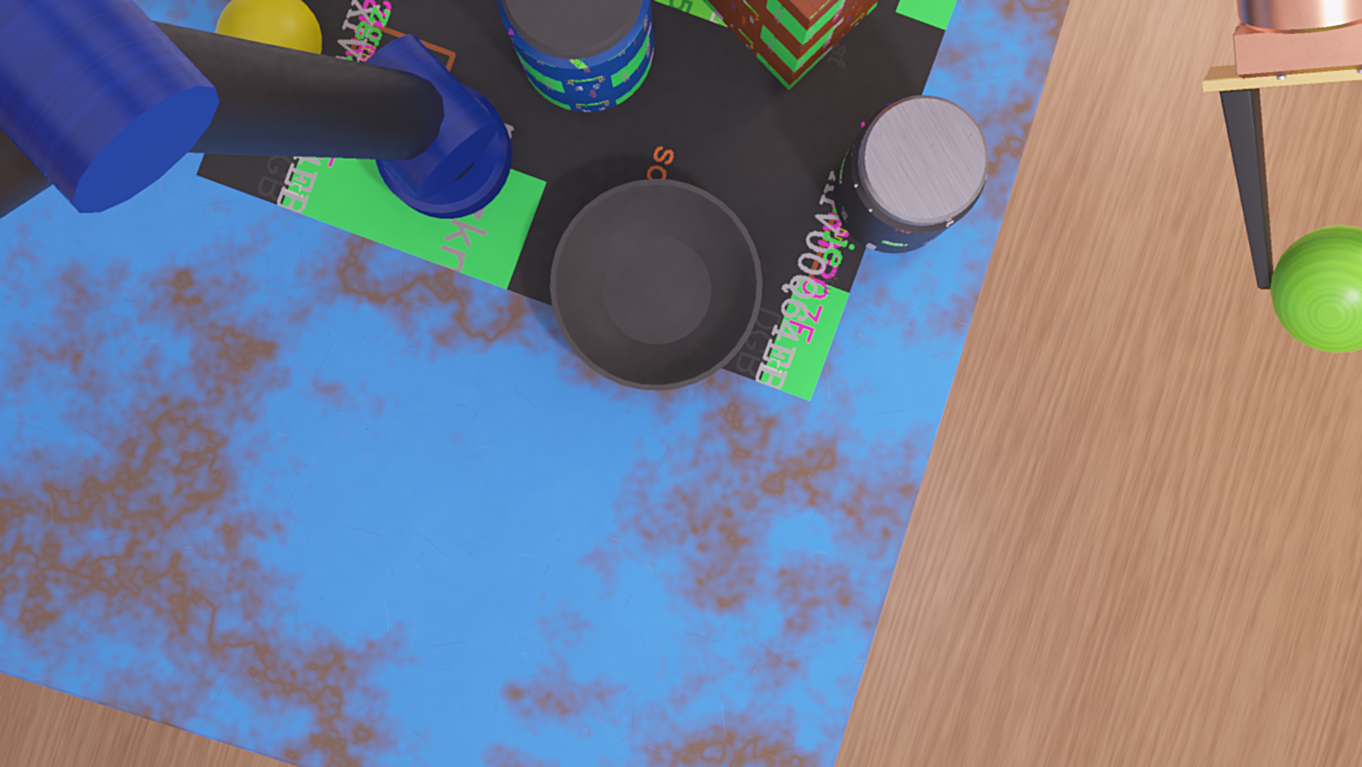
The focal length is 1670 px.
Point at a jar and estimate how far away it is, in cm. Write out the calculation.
Position in the image: (911, 173)
Endpoints: (863, 127), (956, 221)
Size in the image = √((956 - 863)² + (221 - 127)²) = 132 px
True size ≈ 6.5 cm
Depth = focal length × true size / size in the image = 1670 × 6.5 / 132 = 82.2 cm
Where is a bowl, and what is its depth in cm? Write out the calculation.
Position in the image: (656, 284)
Endpoints: (551, 284), (761, 284)
Size in the image = 761 - 551 = 210 px
True size ≈ 11.4 cm
Depth = focal length × true size / size in the image = 1670 × 11.4 / 210 = 90.7 cm
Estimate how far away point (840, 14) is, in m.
0.847
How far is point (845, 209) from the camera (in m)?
0.896
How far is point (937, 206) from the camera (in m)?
0.814
